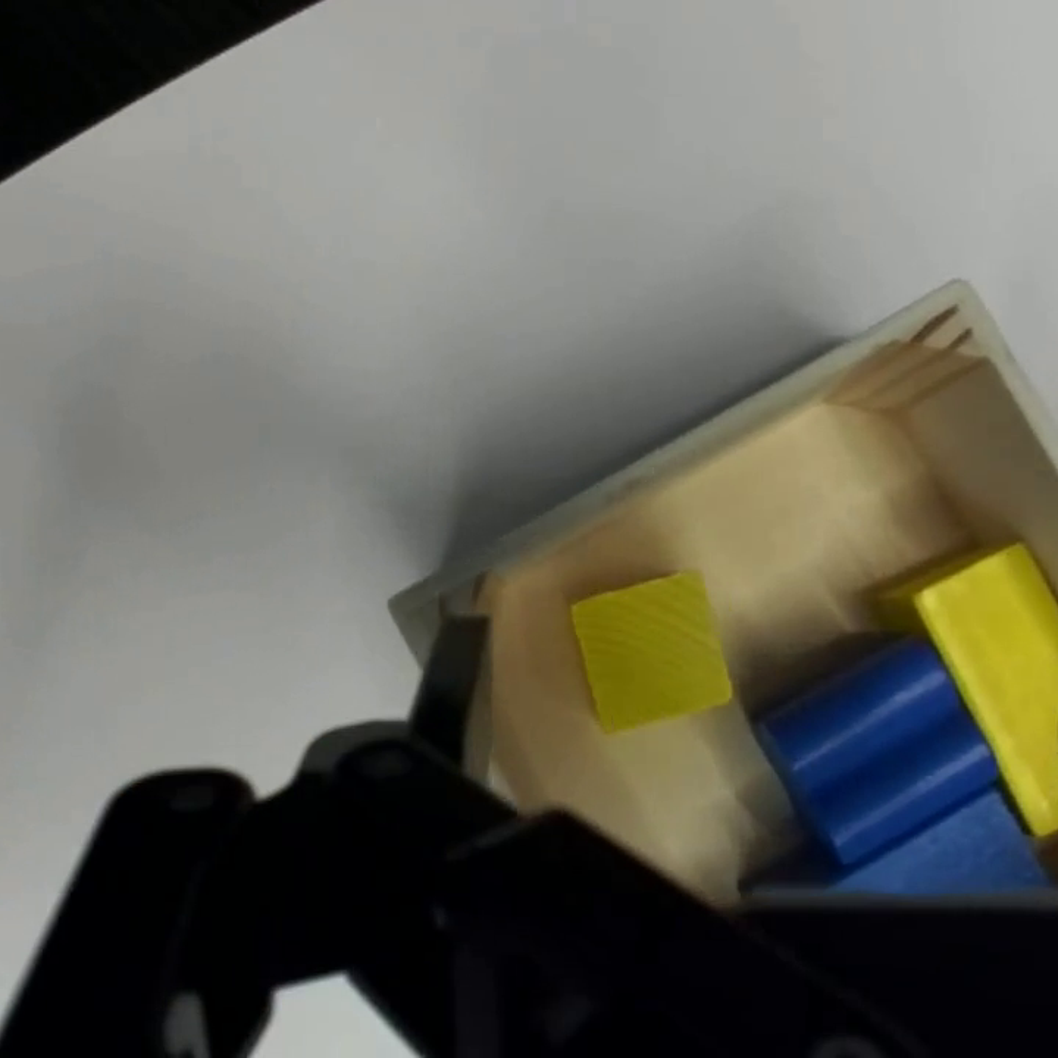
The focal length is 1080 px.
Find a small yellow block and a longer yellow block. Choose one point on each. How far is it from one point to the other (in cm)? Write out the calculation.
Small yellow block: pixel (654, 650), depth ≈ 23.9 cm
Longer yellow block: pixel (1007, 682), depth ≈ 23.5 cm
Gap across the image ≈ 7.7 cm
Depth gap = 23.9 - 23.5 = 0.4 cm
Straight-line distance = √(gap across the image² + depth gap²) = √(7.7² + 0.4²) = 7.7 cm
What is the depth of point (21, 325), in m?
0.276
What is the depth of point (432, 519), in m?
0.274
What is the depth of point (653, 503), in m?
0.271
